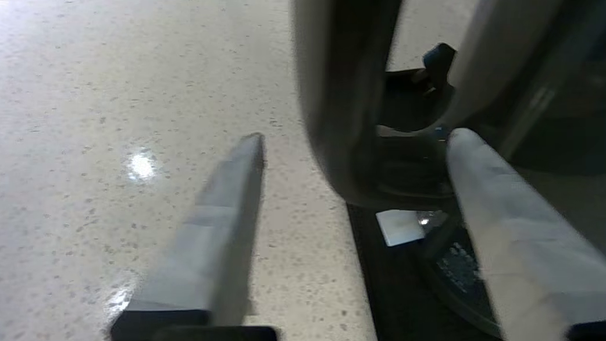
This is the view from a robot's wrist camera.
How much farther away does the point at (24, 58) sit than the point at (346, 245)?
Close to 122mm.

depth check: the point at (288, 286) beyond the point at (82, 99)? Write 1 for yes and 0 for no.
0

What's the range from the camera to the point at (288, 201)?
Looks like 258mm.

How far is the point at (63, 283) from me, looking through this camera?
Roughly 242mm from the viewpoint.

